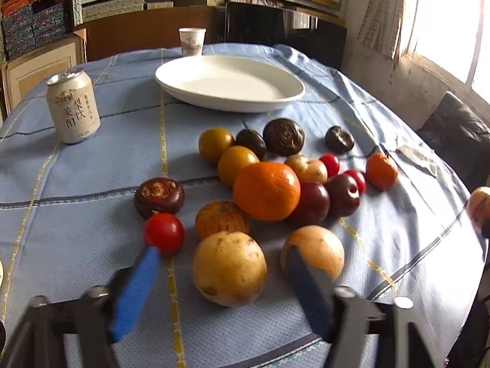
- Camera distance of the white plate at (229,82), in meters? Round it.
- 0.38 meters.
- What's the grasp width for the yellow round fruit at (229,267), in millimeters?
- 41 millimeters.
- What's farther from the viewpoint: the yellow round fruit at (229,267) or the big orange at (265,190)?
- The big orange.
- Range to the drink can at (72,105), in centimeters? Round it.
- 20 centimeters.
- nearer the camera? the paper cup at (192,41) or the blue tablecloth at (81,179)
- The blue tablecloth.
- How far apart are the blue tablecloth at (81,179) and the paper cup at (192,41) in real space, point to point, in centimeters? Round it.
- 47 centimeters.
